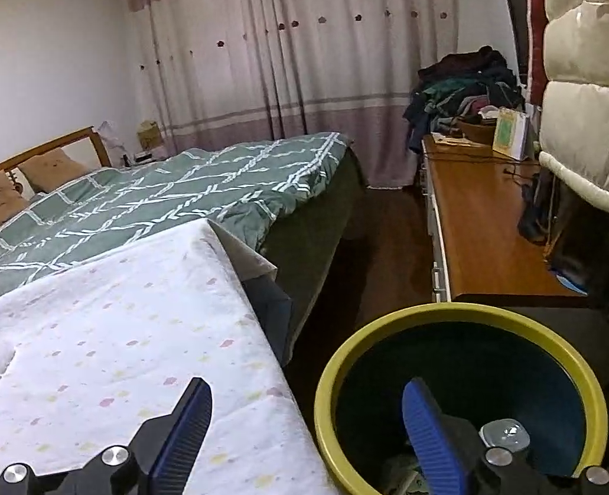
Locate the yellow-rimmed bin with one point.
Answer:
(466, 411)

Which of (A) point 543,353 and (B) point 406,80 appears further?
(B) point 406,80

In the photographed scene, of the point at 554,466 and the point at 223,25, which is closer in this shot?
the point at 554,466

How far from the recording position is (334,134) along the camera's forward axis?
6.844ft

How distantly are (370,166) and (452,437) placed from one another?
2.932m

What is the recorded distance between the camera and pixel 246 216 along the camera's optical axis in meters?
0.978

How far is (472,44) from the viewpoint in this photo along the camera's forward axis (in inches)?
92.94

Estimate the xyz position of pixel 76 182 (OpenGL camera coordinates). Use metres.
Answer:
(-1.577, 0.500, -2.151)

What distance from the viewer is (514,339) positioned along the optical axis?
30.2cm

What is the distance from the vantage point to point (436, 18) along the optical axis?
2322mm

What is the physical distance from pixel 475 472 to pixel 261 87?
10.417 feet

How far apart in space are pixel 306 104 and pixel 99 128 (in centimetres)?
182.8

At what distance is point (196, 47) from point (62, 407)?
131.97 inches

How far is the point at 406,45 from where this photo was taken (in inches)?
95.89

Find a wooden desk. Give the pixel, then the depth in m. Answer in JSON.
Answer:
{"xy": [481, 227], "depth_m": 0.782}

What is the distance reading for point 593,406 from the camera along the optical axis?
193 mm

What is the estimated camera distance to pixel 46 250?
122.1 cm

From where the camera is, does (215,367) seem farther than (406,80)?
No

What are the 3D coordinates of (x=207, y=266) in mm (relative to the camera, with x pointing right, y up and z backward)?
(-97, -18, -354)
